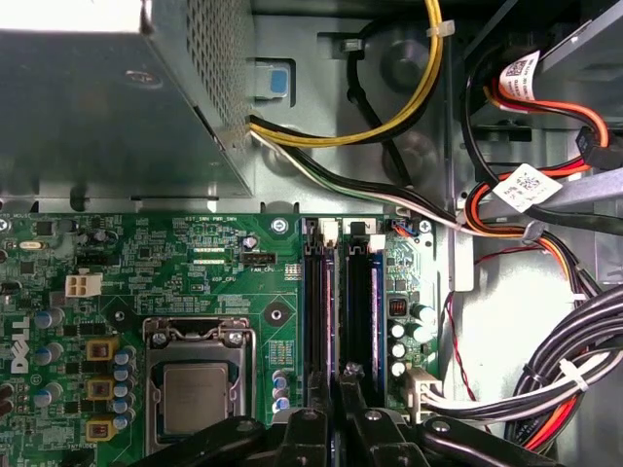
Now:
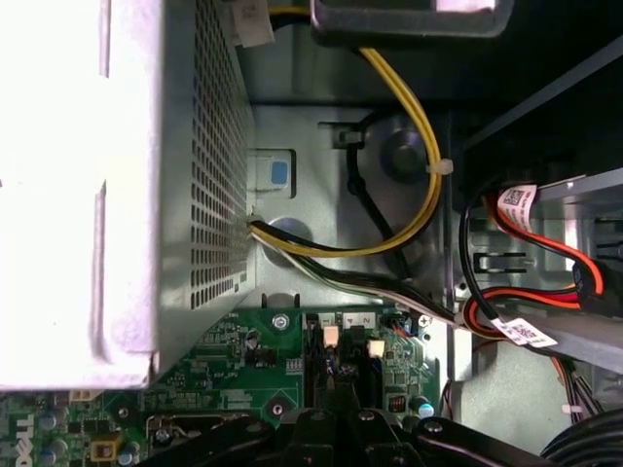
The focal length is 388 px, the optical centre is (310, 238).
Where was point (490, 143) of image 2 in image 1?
[491, 38]
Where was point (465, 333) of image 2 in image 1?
[467, 243]
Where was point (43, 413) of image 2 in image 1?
[39, 313]
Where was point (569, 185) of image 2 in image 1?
[574, 40]
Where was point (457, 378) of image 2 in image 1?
[458, 289]
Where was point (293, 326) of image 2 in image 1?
[292, 231]
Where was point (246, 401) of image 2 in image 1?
[244, 306]
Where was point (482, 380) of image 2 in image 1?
[484, 295]
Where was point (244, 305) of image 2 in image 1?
[243, 211]
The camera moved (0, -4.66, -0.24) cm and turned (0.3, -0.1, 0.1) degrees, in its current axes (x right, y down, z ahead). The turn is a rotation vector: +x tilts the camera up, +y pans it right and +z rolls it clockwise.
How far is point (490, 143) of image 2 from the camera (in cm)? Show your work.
Match in image 1: (491, 38)
Lens distortion: small
Without the rotation = (491, 38) rotated by (-0.3, 0.1, -0.1) degrees = (491, 40)
Disparity in y = 40 − 143 = -103 px
Pixels from centre = 40 − 238 = -198 px
Depth = (focal length × move down − pixels from centre × move ahead) / disparity = (388 × (-4.66) − (-198) × (-0.24)) / (-103) = (-1808.08 − 47.52) / (-103) = -1855.6 / (-103) = 18.0 cm
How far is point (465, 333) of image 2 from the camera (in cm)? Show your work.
Match in image 1: (467, 243)
Lens distortion: small
Without the rotation = (467, 243) rotated by (-0.3, 0.1, -0.1) degrees = (468, 245)
Disparity in y = 245 − 333 = -88 px
Pixels from centre = 245 − 238 = 7 px
Depth = (focal length × move down − pixels from centre × move ahead) / disparity = (388 × (-4.66) − 7 × (-0.24)) / (-88) = (-1808.08 − (-1.68)) / (-88) = -1806.4 / (-88) = 20.5 cm
